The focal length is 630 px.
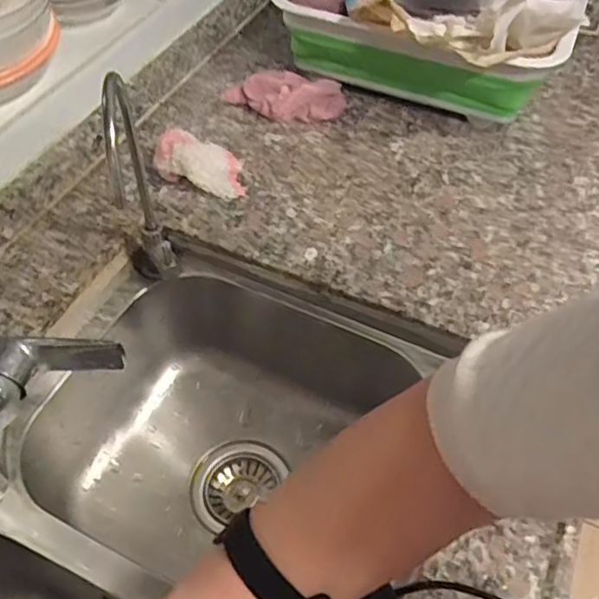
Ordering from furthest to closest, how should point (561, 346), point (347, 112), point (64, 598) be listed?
point (347, 112) > point (64, 598) > point (561, 346)

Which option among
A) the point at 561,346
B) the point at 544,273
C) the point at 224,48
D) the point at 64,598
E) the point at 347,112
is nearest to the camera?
the point at 561,346

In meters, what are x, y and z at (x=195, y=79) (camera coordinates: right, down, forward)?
(-0.146, -0.308, 0.883)

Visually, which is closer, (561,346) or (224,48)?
(561,346)

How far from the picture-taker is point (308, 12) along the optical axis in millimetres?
779

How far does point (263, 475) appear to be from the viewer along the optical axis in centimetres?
72.8

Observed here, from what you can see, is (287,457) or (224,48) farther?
(224,48)

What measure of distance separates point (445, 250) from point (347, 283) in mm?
118

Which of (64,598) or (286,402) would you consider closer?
(64,598)

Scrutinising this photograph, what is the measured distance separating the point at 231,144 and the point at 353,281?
270 millimetres

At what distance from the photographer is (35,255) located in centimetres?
65.4

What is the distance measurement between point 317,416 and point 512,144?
0.419 meters

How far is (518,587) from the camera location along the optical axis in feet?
1.504

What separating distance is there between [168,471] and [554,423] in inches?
20.87

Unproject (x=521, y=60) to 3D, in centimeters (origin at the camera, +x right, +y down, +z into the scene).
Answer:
(24.5, -26.4, 69.8)

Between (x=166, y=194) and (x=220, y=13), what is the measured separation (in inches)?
14.54

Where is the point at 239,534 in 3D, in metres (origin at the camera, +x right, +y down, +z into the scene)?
(-0.032, 0.126, 0.339)

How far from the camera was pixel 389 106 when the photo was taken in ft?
2.791

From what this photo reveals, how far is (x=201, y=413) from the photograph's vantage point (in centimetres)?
75.5

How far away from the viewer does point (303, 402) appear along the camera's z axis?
746 millimetres

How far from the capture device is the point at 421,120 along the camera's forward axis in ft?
2.745

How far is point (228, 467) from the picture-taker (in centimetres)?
73.0

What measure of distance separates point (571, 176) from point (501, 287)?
0.728 ft
